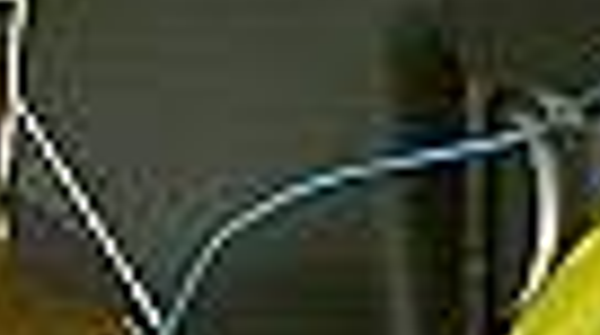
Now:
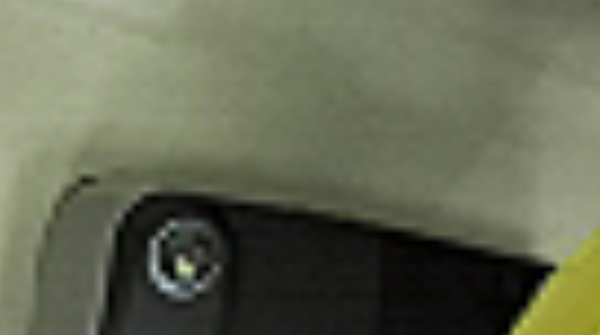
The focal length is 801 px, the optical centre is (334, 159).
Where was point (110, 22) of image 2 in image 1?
out of view
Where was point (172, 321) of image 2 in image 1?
out of view
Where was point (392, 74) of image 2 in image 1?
out of view
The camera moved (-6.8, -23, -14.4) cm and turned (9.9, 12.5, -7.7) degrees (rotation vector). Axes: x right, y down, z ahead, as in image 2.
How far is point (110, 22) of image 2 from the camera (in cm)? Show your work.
In image 1: out of view, so can't triangulate
Depth by eye ≈ 88.8 cm
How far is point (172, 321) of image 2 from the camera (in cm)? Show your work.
In image 1: out of view, so can't triangulate
Depth by eye ≈ 56.3 cm
